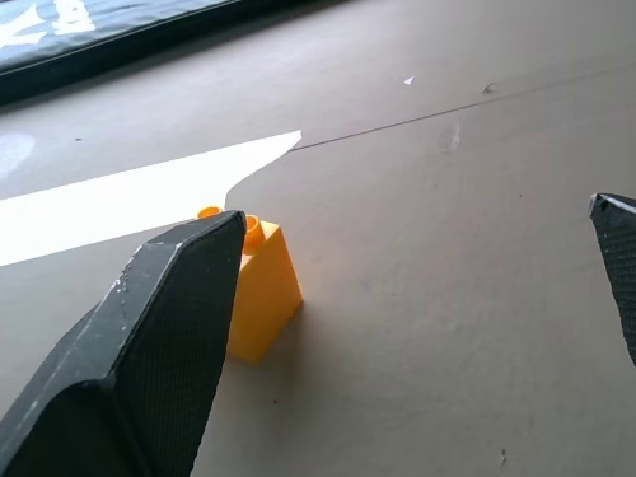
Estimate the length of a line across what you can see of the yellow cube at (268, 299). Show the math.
Actual size ≈ 4.5 cm
Opposite edges: (260, 360), (279, 225)
Apparent size = √((279 − 260)² + (360 − 225)²) = 136 px
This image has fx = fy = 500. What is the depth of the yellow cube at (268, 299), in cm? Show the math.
Distance from the camera = focal length × actual size / apparent size = 500 × 4.5 / 136 = 16.5 cm
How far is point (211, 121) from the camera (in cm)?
32.2
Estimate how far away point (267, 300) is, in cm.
16.1
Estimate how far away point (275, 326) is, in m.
0.17
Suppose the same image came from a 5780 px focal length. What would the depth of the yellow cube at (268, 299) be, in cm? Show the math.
Distance from the camera = focal length × actual size / apparent size = 5780 × 4.5 / 136 = 191.2 cm
